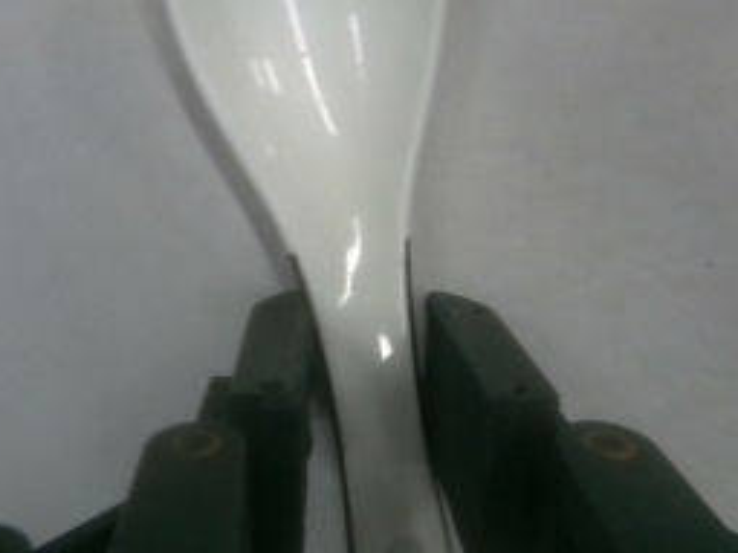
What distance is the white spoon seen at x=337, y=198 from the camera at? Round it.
9cm
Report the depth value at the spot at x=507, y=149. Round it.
11cm
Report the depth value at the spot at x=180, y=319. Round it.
11cm
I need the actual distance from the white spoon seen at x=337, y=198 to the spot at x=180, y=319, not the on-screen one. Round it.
4cm
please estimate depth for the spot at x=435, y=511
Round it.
9cm
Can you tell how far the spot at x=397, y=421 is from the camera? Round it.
9cm
